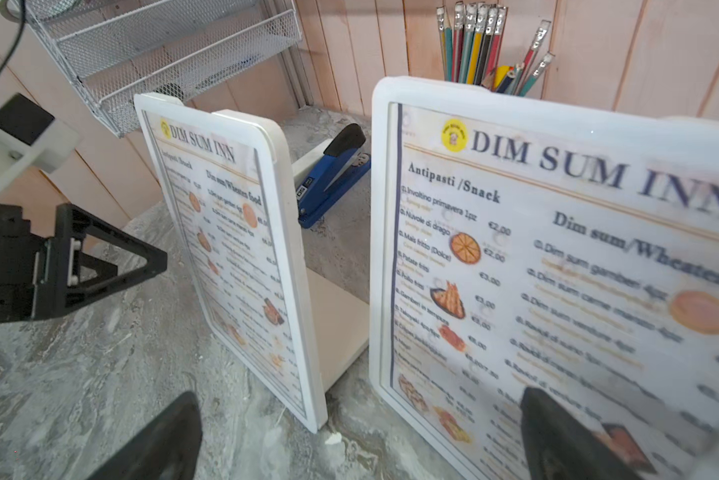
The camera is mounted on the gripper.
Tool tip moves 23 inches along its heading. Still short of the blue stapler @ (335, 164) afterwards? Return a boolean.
false

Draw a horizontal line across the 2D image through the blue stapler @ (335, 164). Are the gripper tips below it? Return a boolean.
true

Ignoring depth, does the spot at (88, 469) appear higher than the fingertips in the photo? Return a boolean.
false

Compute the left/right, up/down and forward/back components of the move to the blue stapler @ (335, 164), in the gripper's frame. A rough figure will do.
left by 4 centimetres / down by 5 centimetres / forward by 37 centimetres

